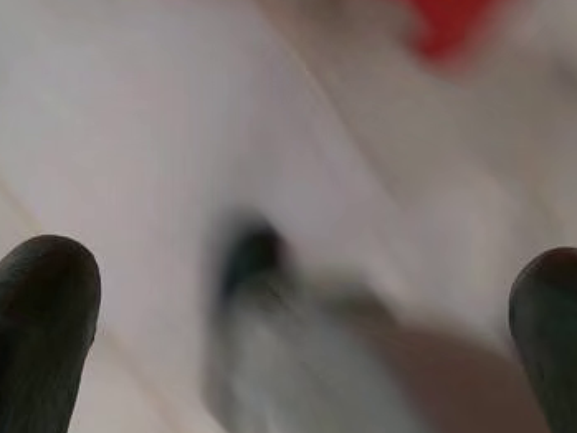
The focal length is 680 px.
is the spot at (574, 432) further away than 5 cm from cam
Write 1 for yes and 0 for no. 1
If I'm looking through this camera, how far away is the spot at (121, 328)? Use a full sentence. Measured from the camera, the spot at (121, 328) is 60.8 cm away.
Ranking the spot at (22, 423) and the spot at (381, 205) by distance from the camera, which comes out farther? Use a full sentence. Seen from the camera, of the spot at (22, 423) and the spot at (381, 205) the further one is the spot at (381, 205).
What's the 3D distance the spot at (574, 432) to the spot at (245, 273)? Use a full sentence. The real-world distance between the spot at (574, 432) and the spot at (245, 273) is approximately 51.8 cm.
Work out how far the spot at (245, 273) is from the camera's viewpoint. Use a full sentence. Relative to the camera, the spot at (245, 273) sits at a depth of 59.9 cm.
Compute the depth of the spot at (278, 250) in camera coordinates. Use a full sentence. In this image, the depth of the spot at (278, 250) is roughly 61.6 cm.
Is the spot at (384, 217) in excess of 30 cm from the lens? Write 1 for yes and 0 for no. 1
